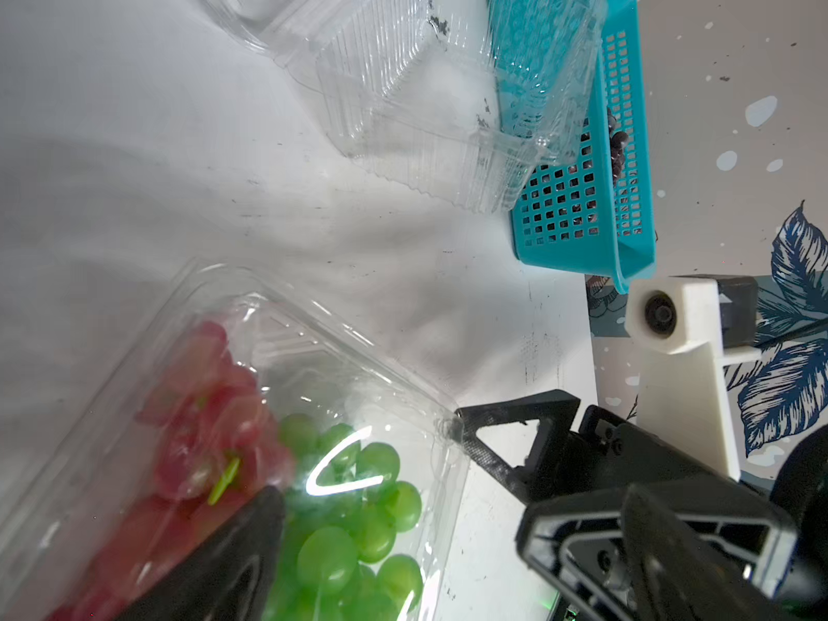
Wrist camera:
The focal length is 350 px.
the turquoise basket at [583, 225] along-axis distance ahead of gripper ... 23.9 centimeters
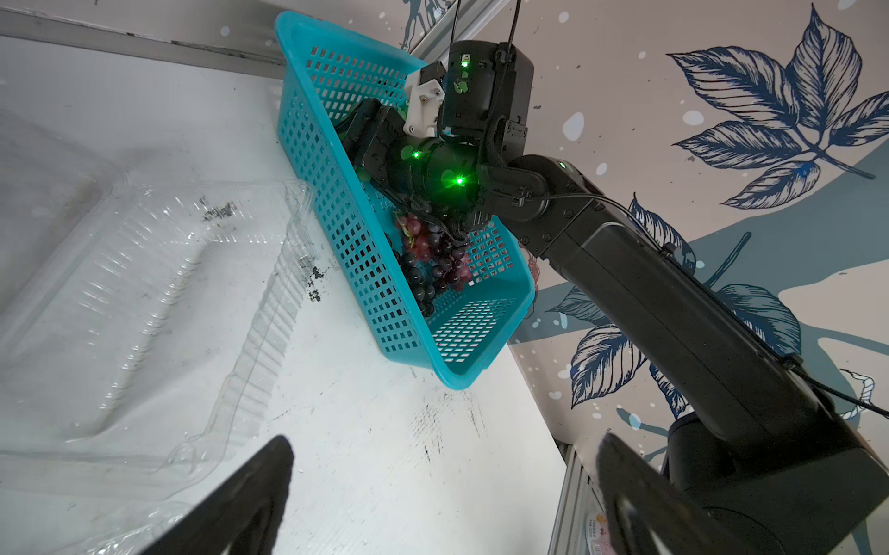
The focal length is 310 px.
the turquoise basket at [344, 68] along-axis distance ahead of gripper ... 34.1 centimeters
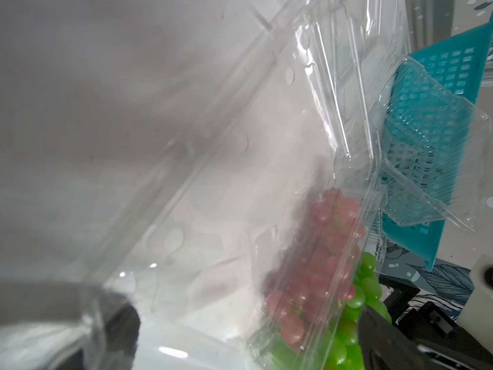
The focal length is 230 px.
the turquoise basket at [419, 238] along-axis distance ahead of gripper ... 20.4 centimeters
